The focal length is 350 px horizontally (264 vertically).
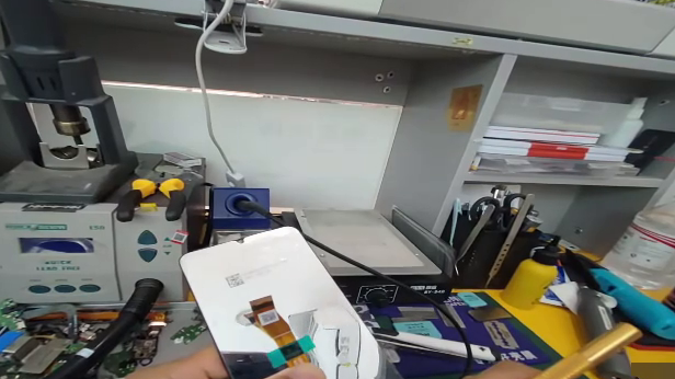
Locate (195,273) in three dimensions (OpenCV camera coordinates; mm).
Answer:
(-77, 60, 179)

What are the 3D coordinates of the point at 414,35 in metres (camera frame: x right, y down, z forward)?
(0.067, -0.181, 0.329)

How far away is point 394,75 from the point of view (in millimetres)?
518

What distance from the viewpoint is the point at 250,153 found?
0.541m

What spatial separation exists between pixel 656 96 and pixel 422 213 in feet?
1.251

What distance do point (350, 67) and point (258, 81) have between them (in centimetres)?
12.7

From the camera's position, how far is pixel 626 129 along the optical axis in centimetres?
53.9

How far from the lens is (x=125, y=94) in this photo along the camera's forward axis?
45.1cm

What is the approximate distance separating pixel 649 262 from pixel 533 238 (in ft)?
0.645

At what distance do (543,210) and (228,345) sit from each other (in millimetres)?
655

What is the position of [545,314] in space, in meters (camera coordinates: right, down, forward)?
(0.228, 0.184, 0.409)

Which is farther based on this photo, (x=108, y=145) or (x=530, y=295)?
(x=530, y=295)

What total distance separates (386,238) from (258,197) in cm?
16.9

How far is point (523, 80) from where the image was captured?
0.523m

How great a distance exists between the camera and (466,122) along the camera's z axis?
0.413m

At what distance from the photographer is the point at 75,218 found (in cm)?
25.3

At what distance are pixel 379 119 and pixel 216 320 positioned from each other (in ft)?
1.544

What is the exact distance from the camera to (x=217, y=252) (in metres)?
0.190

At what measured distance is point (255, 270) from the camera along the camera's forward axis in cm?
18.8
